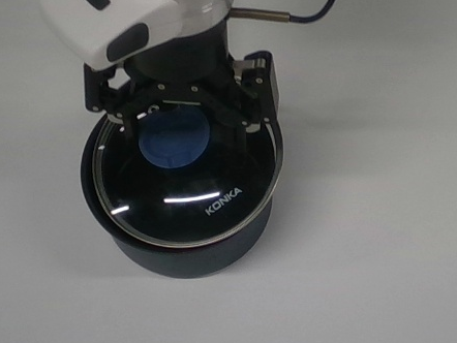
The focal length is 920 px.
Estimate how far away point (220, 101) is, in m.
0.714
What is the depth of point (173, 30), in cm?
60.6
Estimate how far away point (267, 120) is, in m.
0.735
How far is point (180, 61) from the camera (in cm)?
64.7
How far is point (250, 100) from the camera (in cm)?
74.5
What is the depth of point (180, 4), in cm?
59.5
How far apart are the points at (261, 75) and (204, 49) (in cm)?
6.0
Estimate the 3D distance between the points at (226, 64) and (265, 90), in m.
0.036
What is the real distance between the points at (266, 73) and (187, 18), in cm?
10.6
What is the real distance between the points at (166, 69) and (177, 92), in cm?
6.1
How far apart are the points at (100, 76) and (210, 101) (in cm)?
8.4
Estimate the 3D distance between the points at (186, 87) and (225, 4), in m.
0.096
